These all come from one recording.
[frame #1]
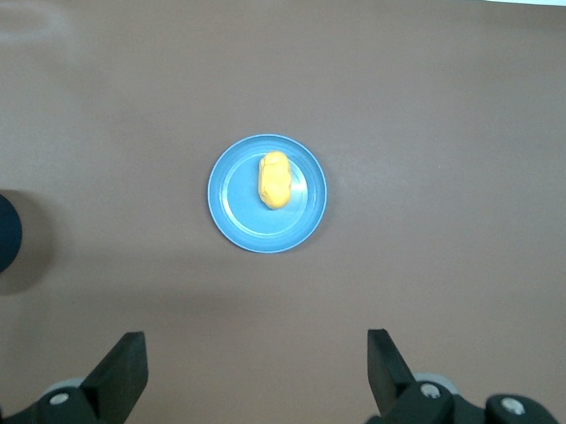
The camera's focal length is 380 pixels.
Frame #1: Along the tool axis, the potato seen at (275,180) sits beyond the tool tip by 44.8 cm.
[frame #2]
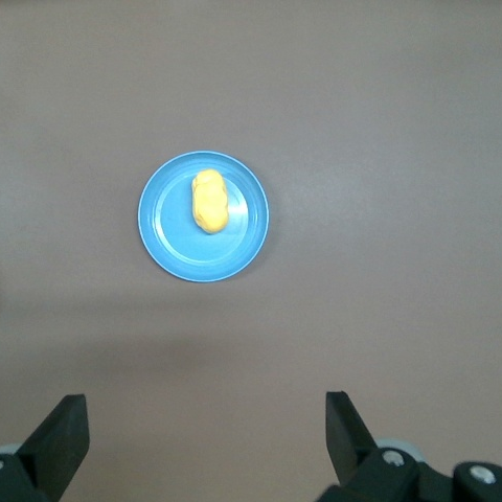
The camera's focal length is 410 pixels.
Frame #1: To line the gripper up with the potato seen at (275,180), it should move 0.4 cm right and 3.9 cm up.
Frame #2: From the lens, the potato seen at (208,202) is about 59.0 cm away.
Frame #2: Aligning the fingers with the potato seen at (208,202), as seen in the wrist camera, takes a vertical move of 8.3 cm up.
